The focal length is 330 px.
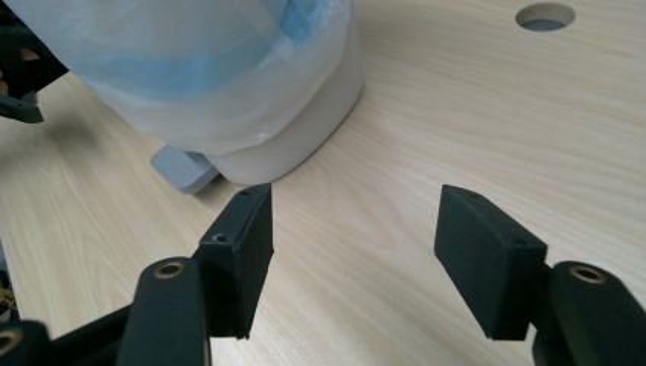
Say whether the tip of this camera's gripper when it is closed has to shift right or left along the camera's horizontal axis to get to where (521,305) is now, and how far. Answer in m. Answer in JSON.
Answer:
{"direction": "right", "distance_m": 0.035}

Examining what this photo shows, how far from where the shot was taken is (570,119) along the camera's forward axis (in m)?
0.242

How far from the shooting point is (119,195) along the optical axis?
32.2cm

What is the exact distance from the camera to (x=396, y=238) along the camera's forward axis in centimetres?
22.5

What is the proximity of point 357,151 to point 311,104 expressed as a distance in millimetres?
56

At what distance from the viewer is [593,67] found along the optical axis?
0.264m

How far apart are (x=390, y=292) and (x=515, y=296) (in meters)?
0.141

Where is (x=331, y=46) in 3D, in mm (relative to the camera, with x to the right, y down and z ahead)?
(6, -89, 215)

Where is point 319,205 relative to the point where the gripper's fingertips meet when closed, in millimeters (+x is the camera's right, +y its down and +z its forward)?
(-11, 8, 143)

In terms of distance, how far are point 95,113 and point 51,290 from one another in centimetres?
24.4

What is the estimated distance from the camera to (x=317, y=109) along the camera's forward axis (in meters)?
0.258

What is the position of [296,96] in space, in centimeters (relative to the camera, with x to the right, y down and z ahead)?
(-1.7, -5.9, 22.3)

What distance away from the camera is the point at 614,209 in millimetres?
198

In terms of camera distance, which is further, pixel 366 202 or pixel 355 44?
pixel 355 44

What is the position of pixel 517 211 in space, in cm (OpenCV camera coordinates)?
(12.7, 1.8, 21.3)

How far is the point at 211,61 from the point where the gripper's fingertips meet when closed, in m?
0.122

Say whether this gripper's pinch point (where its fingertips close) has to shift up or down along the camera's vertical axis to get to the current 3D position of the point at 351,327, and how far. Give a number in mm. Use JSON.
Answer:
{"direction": "down", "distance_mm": 78}

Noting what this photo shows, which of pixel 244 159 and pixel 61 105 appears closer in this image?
pixel 244 159

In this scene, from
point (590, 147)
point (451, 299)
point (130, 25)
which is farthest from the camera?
point (590, 147)

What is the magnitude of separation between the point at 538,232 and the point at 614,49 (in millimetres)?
189

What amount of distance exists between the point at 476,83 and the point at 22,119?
418 mm

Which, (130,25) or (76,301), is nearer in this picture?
(130,25)

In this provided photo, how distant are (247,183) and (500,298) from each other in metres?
0.230

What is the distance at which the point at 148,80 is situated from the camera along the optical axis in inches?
7.26

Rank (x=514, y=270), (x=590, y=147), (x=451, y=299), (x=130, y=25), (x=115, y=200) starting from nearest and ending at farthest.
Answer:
(x=514, y=270) < (x=130, y=25) < (x=451, y=299) < (x=590, y=147) < (x=115, y=200)

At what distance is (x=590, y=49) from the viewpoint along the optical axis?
276mm

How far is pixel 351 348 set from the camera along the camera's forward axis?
0.193m
